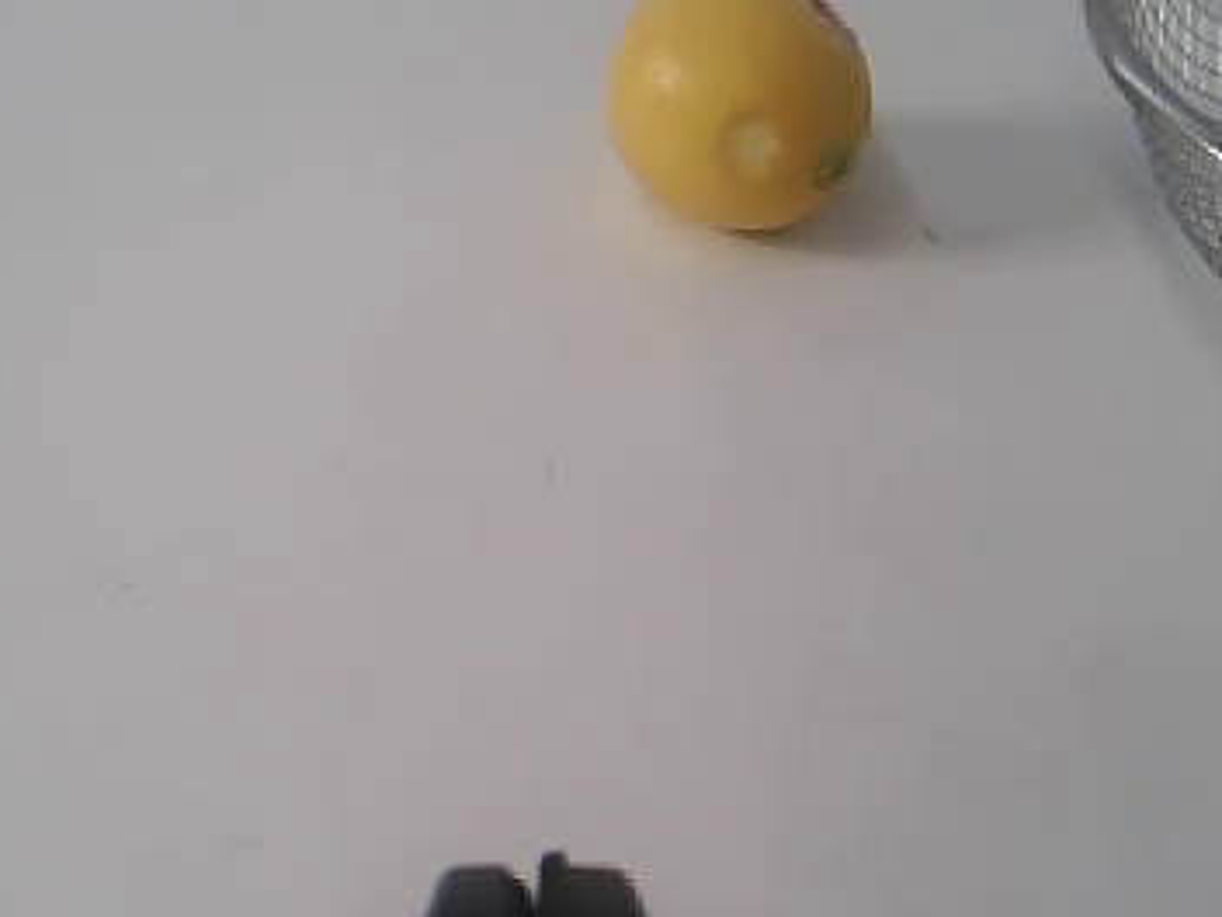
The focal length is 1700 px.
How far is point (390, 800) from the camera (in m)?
0.291
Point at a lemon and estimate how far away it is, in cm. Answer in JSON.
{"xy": [741, 92], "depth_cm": 36.2}
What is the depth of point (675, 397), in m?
0.368
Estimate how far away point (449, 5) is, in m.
0.497
